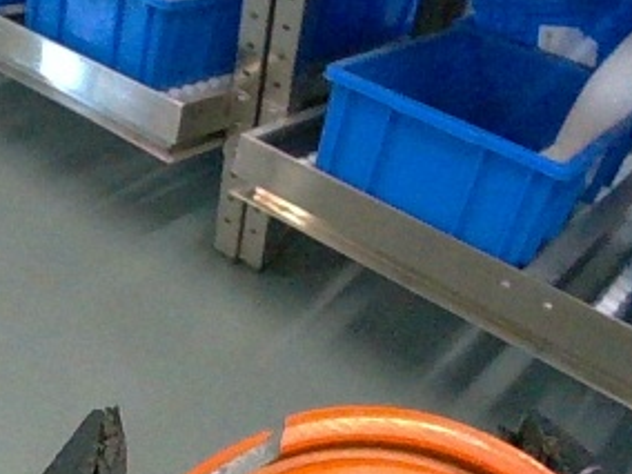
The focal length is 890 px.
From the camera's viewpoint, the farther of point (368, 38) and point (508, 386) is point (368, 38).
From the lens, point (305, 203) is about 1.34 metres away.
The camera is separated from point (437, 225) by 1.26 metres.
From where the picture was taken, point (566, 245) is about 1.30 metres away.
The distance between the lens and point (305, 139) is 1.46 metres.
